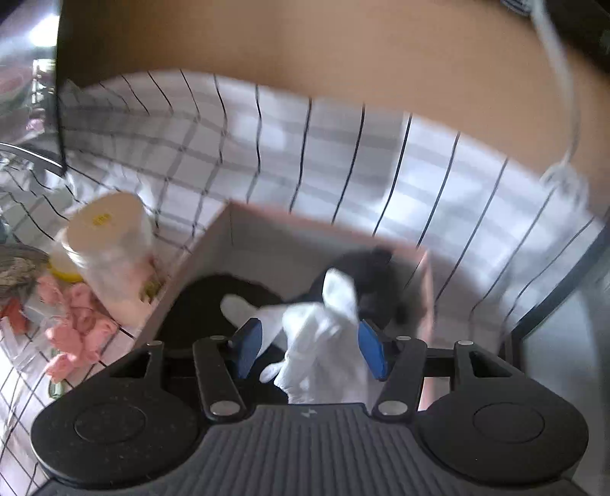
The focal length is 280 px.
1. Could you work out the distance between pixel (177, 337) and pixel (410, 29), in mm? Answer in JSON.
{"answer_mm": 311}
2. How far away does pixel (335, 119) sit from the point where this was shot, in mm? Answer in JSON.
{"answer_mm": 227}
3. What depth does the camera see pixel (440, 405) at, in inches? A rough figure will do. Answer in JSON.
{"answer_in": 2}
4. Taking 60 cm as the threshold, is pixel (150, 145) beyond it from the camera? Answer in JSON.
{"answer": false}
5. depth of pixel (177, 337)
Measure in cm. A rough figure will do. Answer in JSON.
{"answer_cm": 18}
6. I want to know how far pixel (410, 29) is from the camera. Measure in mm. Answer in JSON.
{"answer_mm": 175}
